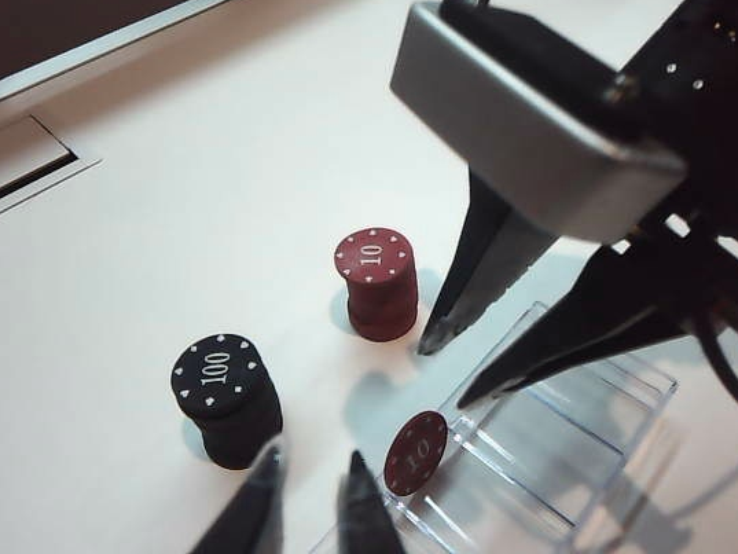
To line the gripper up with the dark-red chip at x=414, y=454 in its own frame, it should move 26 mm right and 136 mm down.
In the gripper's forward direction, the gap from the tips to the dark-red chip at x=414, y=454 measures 123 mm.
